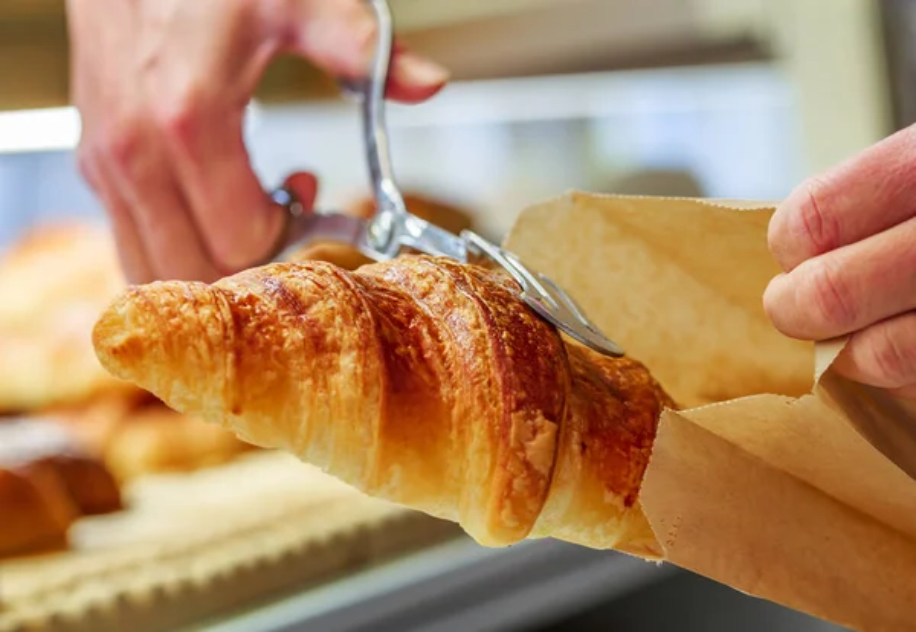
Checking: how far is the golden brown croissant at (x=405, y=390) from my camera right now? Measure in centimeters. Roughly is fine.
42 cm
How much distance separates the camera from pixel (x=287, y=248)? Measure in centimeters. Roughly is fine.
55 cm
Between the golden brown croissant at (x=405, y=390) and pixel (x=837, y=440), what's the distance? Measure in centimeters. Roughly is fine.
10 cm
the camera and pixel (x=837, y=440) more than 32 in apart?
no
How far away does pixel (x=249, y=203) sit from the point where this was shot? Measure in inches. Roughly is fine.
22 in
